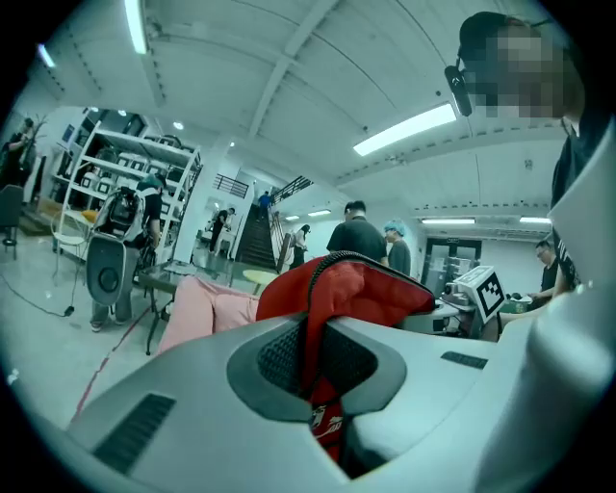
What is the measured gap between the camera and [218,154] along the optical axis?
6.481 ft

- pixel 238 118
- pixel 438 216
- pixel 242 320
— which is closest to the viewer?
pixel 242 320

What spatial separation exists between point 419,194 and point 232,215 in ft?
16.413

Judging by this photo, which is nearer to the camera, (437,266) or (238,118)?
(238,118)

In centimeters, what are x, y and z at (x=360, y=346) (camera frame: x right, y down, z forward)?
(2.8, 5.6, 6.7)

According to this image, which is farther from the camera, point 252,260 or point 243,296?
point 252,260

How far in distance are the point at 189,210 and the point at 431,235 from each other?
6.167m

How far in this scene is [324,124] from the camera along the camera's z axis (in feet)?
5.875

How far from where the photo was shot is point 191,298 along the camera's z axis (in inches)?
14.42

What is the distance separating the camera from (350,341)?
73 mm

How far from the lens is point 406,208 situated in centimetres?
332.5

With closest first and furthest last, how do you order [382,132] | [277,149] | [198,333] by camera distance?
[198,333]
[382,132]
[277,149]

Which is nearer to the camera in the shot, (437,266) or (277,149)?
(277,149)

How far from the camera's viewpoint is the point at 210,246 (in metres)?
3.776

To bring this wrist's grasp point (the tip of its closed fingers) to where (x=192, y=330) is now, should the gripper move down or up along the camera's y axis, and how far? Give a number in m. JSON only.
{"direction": "down", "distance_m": 0.198}

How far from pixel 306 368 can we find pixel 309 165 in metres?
3.304

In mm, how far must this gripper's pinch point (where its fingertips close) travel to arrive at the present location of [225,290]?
501

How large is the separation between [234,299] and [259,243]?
4.331 metres

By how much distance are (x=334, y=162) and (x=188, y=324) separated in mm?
3114

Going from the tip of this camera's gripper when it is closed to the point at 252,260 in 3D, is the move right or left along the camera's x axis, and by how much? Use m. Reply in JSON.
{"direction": "left", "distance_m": 1.794}

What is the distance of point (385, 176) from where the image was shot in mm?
2534

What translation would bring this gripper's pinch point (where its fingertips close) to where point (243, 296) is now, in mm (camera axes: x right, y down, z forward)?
(-254, 145, 397)

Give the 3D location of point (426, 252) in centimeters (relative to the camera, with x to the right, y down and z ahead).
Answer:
(384.2, 28.5, 397.6)

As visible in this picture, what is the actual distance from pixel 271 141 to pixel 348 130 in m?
1.466

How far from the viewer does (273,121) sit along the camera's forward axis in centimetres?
190.7

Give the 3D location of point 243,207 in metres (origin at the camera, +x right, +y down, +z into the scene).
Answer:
(-2.089, -1.161, 4.301)

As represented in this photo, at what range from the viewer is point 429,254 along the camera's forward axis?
12.748ft
